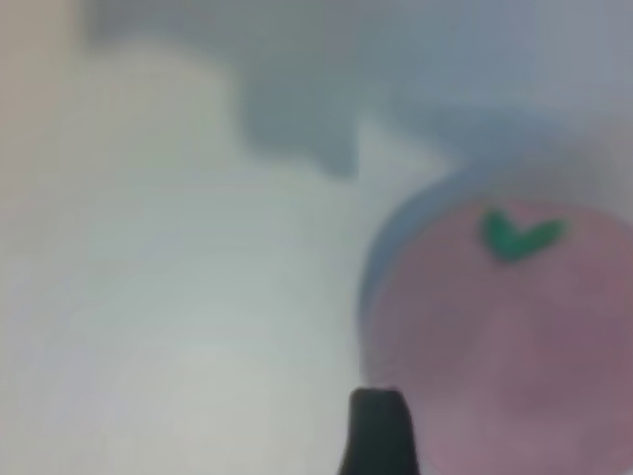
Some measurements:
[request] Quick one: depth of the spot at x=292, y=419? Reply in plain English.
[reply] Somewhere near 8.6 inches.
[request] What distance is the spot at x=209, y=455 from the camera at? Reply in plain English.
[reply] Estimated at 8.6 inches.
[request] Need depth of the spot at x=235, y=187 from the camera. Reply in plain English.
[reply] 8.2 inches, roughly.
